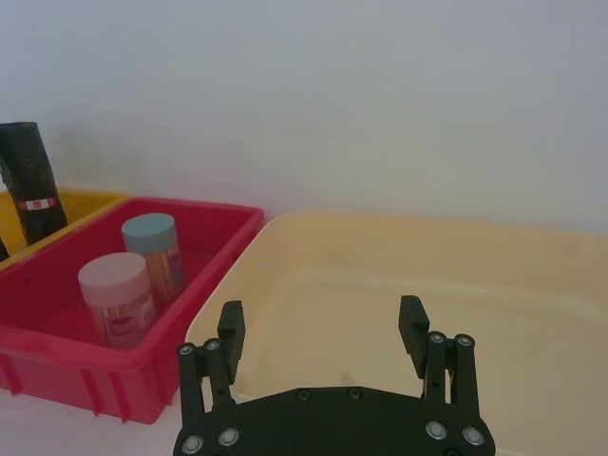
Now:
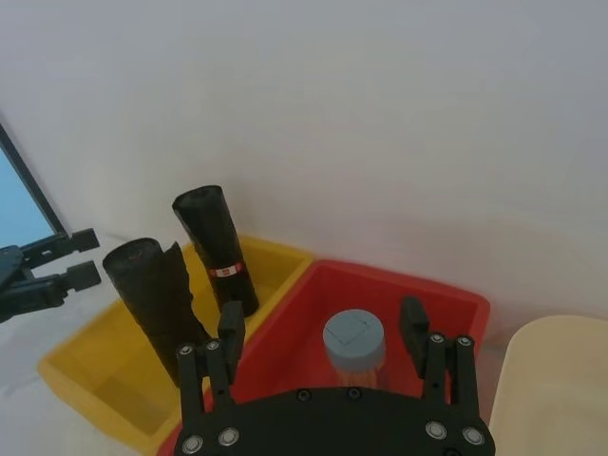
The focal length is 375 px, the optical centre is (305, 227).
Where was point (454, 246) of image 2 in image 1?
[237, 169]
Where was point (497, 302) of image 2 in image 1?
[271, 215]
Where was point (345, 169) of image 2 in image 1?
[152, 109]
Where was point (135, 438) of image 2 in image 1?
out of view
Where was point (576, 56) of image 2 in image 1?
[283, 18]
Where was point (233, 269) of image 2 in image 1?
[45, 202]
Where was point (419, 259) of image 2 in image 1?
[214, 186]
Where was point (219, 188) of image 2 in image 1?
[35, 124]
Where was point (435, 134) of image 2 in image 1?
[212, 74]
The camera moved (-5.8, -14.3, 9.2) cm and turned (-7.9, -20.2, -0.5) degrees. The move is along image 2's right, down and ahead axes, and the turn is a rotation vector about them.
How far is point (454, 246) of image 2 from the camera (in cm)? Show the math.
In image 1: (237, 169)
Lens distortion: small
Without the rotation = (237, 169) rotated by (7.9, 20.2, 0.5) degrees = (372, 114)
Disparity in y = 114 - 246 = -132 px
Pixels from centre = 114 - 227 = -113 px
Depth = (focal length · move down - pixels from centre · move ahead) / disparity = (375 · (-14.3) - (-113) · 9.2) / (-132) = (-5362.5 - (-1039.6)) / (-132) = -4322.9 / (-132) = 32.7 cm
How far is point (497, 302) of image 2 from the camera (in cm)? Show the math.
In image 1: (271, 215)
Lens distortion: small
Without the rotation = (271, 215) rotated by (7.9, 20.2, 0.5) degrees = (407, 161)
Disparity in y = 161 - 302 = -141 px
Pixels from centre = 161 - 227 = -66 px
Depth = (focal length · move down - pixels from centre · move ahead) / disparity = (375 · (-14.3) - (-66) · 9.2) / (-141) = (-5362.5 - (-607.2)) / (-141) = -4755.3 / (-141) = 33.7 cm
